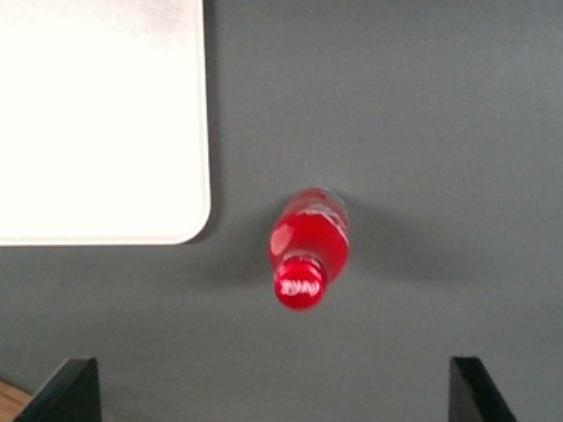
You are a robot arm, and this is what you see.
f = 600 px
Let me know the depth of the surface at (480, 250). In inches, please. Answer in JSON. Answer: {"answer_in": 19.2}
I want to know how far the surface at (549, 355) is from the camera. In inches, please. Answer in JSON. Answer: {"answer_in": 19.6}
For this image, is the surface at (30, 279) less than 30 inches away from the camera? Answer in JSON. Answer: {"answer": true}
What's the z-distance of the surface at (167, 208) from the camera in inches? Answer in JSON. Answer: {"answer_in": 19.7}
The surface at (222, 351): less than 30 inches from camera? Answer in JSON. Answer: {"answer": true}
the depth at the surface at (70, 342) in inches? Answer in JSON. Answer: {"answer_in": 20.9}
